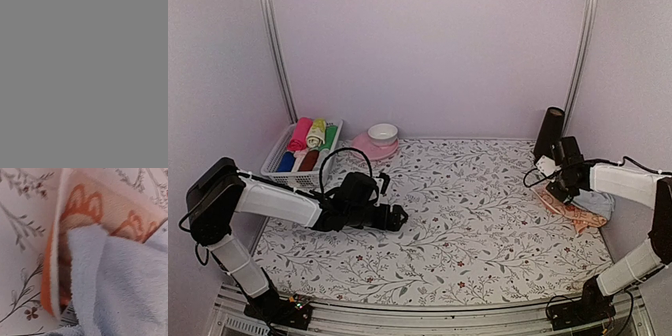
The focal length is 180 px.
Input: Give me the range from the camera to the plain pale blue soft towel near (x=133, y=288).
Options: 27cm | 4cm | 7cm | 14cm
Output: 14cm
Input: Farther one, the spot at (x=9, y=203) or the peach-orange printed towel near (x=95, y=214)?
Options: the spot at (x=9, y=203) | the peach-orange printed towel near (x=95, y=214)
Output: the peach-orange printed towel near (x=95, y=214)
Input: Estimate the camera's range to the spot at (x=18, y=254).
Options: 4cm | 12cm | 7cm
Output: 12cm
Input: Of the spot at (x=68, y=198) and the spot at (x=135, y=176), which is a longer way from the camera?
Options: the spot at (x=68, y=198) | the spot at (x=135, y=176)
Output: the spot at (x=135, y=176)
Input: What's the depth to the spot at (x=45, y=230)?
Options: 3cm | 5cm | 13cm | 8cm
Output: 13cm
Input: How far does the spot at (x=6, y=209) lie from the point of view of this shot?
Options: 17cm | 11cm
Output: 11cm
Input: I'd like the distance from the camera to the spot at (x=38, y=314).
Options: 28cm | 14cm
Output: 14cm
